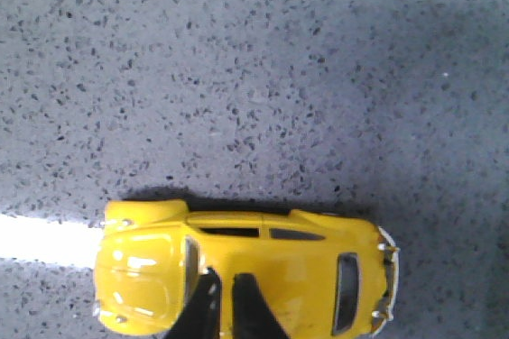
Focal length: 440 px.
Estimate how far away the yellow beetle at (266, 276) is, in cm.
15.6
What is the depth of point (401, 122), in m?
0.173
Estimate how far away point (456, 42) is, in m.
0.171
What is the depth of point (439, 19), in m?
0.171
